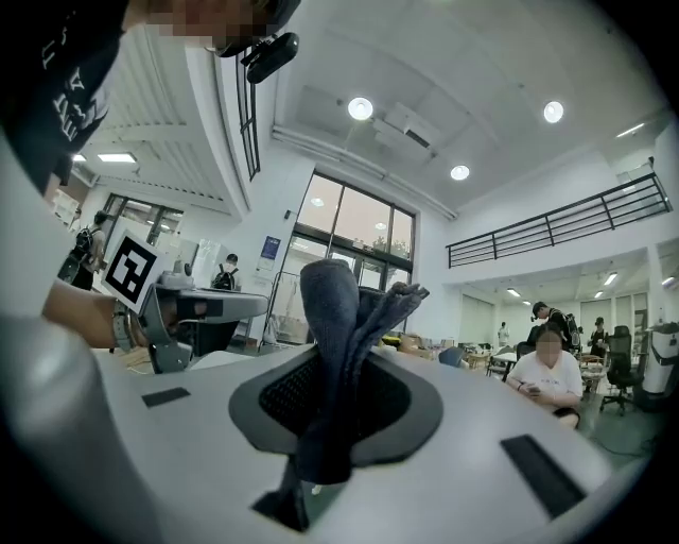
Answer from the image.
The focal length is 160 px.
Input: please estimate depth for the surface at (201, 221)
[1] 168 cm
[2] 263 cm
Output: 2
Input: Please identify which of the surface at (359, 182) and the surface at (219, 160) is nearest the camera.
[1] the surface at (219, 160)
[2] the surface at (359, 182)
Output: 1
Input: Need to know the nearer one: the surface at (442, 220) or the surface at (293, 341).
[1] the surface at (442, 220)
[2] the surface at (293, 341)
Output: 2
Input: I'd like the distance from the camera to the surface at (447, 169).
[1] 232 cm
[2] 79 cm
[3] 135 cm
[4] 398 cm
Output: 4
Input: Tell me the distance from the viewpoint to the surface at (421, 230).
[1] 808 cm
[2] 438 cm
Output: 2
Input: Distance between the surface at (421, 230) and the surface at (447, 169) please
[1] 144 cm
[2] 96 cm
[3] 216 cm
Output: 3
